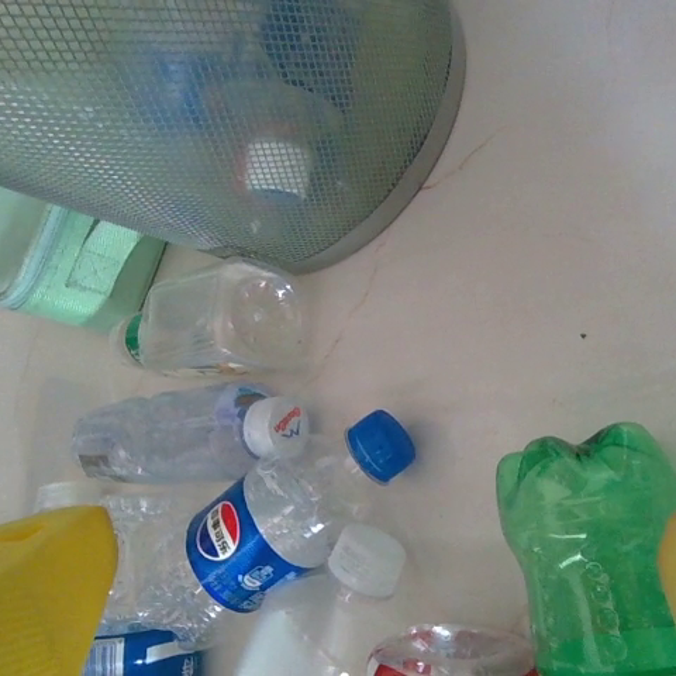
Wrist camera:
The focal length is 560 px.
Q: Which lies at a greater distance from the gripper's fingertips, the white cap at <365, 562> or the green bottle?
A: white cap
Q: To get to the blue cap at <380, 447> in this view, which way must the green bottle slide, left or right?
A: left
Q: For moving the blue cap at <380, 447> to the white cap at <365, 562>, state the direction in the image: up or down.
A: down
